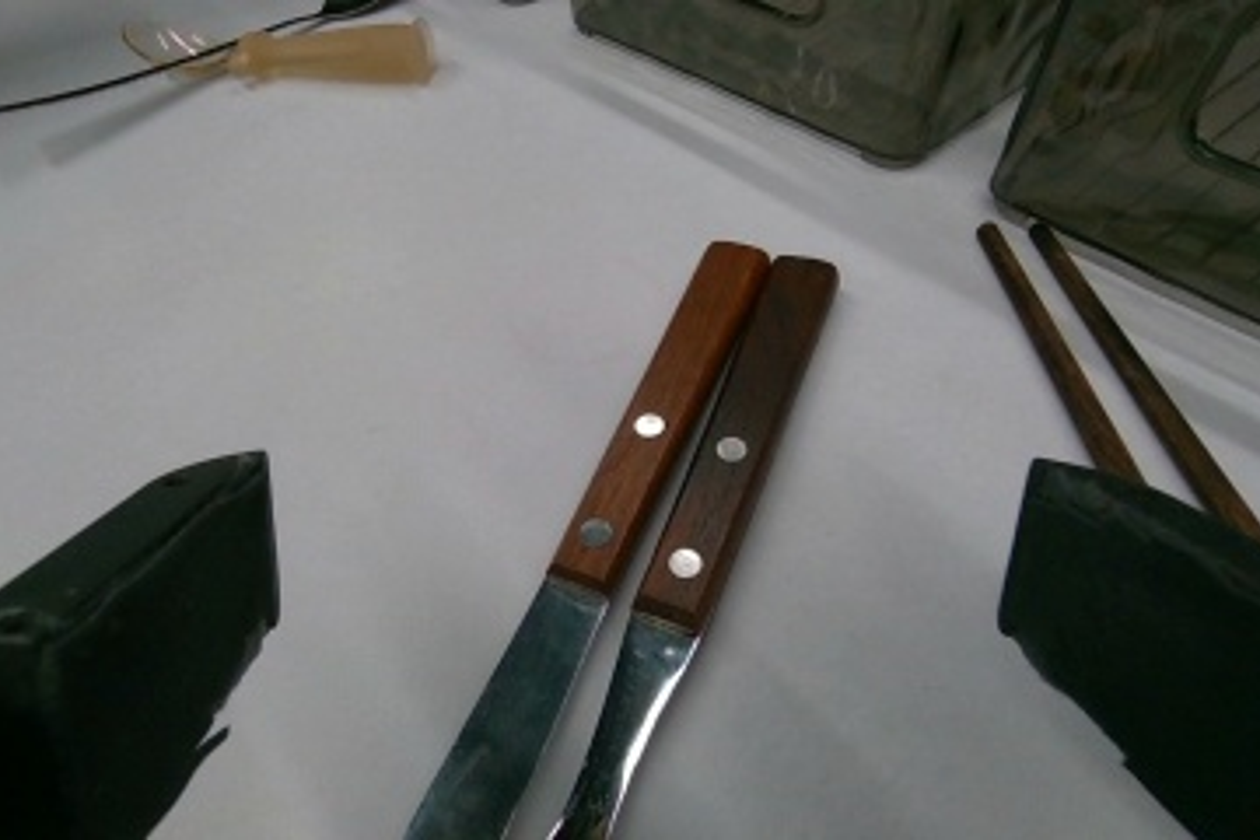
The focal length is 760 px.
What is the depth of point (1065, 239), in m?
0.185
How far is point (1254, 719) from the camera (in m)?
0.062
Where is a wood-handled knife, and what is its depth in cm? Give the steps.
Location: (701, 537)
Edges: (663, 539), (731, 567)
Size in pixels = sqrt((731 - 663)^2 + (567 - 539)^2) = 74 px
True size: about 1.3 cm
Distance from the camera = focal length * true size / size in pixels = 760 * 1.3 / 74 = 13.4 cm
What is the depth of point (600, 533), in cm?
14.1
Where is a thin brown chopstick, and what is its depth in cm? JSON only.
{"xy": [1202, 470], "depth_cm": 14.3}
